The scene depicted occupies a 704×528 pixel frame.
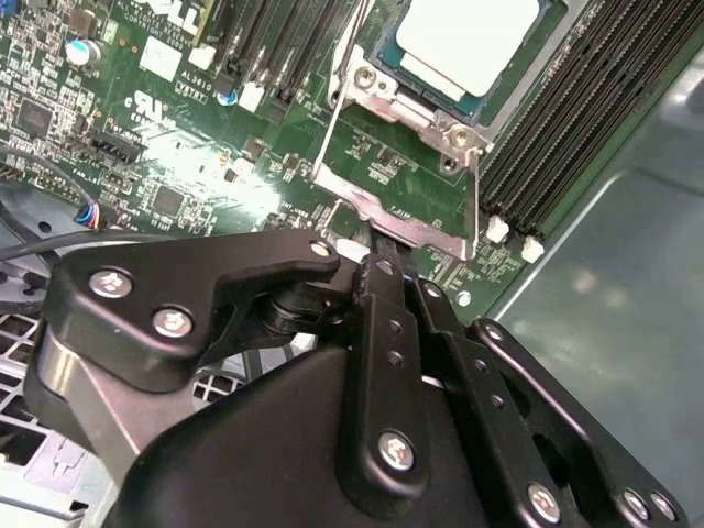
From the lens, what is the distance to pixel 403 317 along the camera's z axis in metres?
0.099

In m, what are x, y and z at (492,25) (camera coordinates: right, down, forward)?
(0.054, -0.089, 0.163)

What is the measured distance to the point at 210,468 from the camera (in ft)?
0.179

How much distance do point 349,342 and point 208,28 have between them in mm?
114

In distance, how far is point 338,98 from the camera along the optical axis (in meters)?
0.175

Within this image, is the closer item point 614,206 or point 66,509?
point 66,509

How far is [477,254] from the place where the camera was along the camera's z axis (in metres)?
0.214

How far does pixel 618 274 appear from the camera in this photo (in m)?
0.168

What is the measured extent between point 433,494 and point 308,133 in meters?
0.151

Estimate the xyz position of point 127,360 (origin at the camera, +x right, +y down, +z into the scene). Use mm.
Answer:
(-34, 15, 65)

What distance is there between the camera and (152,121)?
0.585ft

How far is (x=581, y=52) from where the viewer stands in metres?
0.175

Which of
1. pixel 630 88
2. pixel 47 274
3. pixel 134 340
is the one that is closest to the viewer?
pixel 134 340

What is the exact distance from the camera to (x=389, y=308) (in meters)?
0.099

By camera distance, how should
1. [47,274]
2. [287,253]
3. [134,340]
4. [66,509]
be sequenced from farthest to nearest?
[47,274] > [66,509] > [287,253] > [134,340]

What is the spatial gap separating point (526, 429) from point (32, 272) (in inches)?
9.49

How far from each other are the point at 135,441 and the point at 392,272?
0.080 m

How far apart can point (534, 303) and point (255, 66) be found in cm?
15.9

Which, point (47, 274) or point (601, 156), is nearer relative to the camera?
point (601, 156)

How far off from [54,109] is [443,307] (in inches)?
6.75

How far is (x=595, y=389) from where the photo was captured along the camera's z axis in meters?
0.154

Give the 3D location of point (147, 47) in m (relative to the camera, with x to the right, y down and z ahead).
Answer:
(-0.078, -0.083, 0.166)
